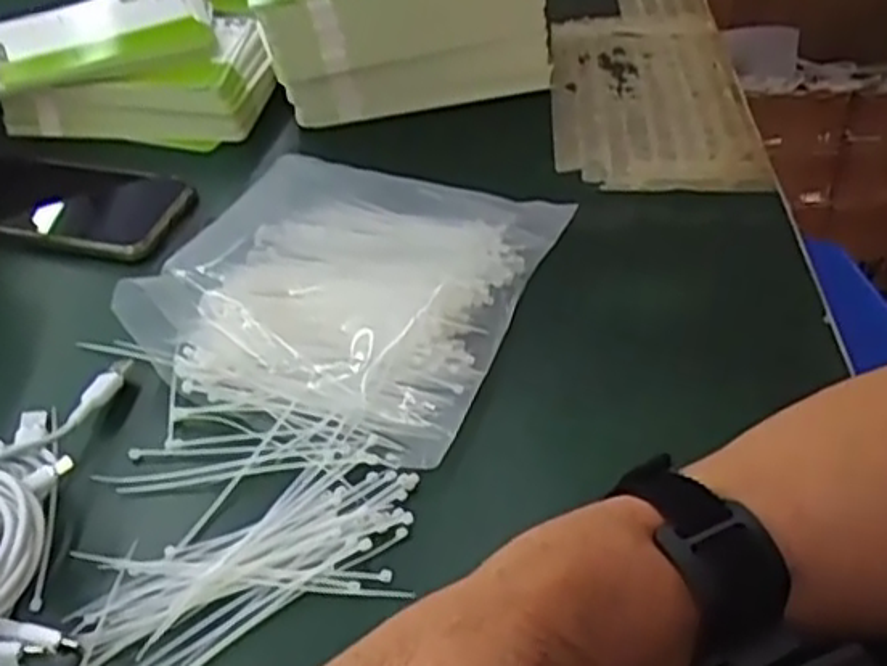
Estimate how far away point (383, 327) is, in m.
0.50
